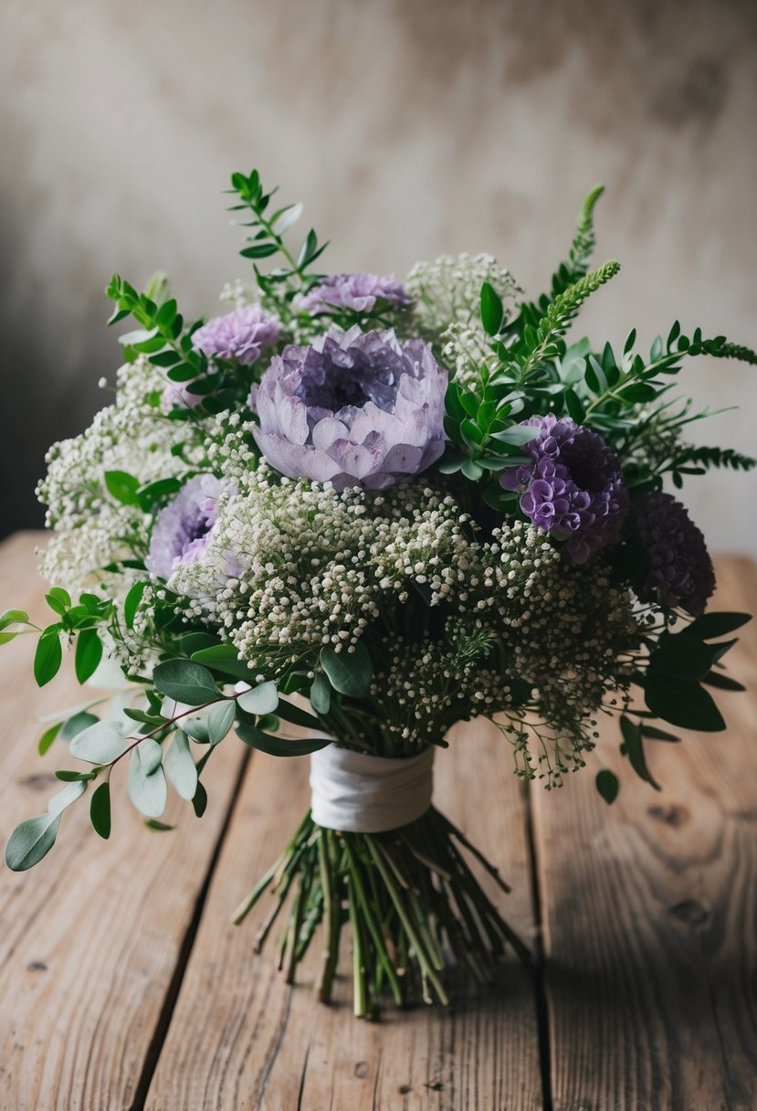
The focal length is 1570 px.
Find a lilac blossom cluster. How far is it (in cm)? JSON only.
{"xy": [571, 487], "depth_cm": 60.1}
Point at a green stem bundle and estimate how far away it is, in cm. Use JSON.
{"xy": [385, 909], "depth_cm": 72.1}
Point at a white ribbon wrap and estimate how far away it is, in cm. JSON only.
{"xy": [369, 788], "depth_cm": 68.9}
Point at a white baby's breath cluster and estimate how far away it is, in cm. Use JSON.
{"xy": [88, 489], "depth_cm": 70.4}
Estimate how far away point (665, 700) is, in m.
0.657
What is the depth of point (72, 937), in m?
0.733
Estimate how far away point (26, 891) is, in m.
0.763
